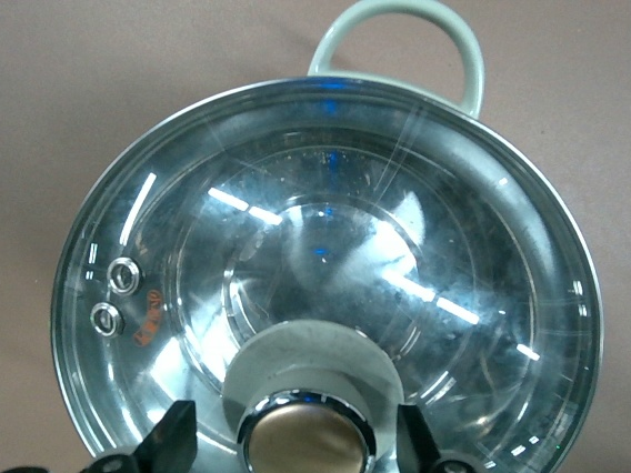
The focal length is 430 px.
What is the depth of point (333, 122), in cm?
16.3
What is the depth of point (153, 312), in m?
0.18
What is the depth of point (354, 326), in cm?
18.9
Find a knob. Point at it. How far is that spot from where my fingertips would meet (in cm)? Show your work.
Where the fingertips would meet: at (296, 433), depth ≈ 16.4 cm
Knob: at (307, 442), depth ≈ 13.0 cm
Forward = object depth - fingertip depth = 13.0 - 16.4 = -3.4 cm
Right of the fingertips ≈ 0.5 cm
Down from the fingertips ≈ -1.0 cm
Distance = sqrt(forward^2 + right^2 + down^2) = sqrt((-3.4)^2 + 0.5^2 + (-1.0)^2) = 3.6 cm
